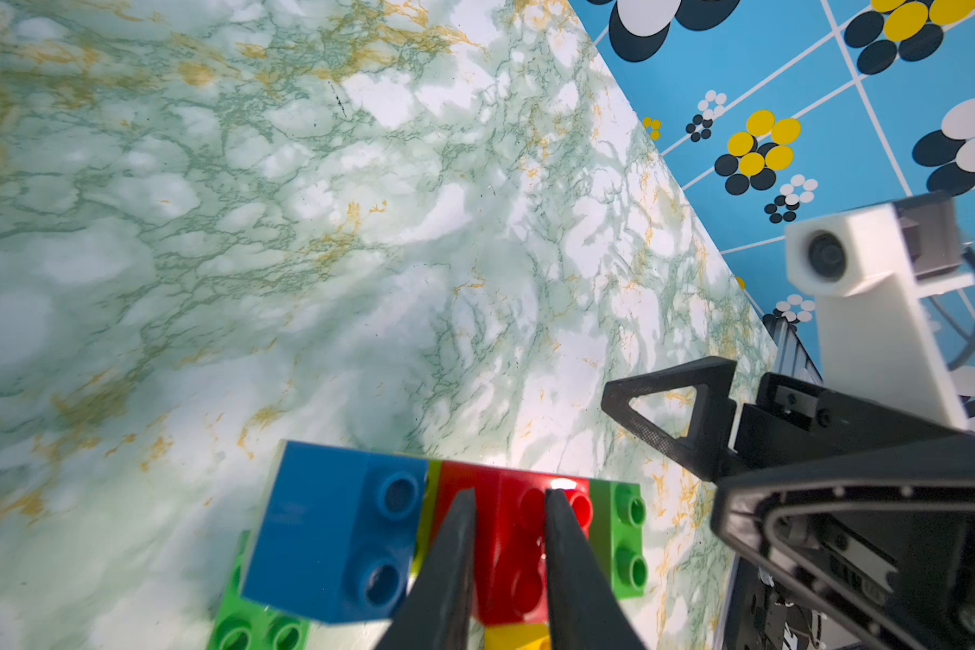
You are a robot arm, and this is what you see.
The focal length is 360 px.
Q: Where do I need to move, side to side and up and down, to be pointing at the green brick at pixel 616,535?
A: Right: 3.8 cm, down: 2.8 cm
Q: Give the lateral move that would center the gripper on the blue brick at pixel 334,542.
A: Left: 3.7 cm
Q: How far ahead along the tool axis is the green brick at pixel 616,535 from the TCP?
A: Roughly 1.2 cm
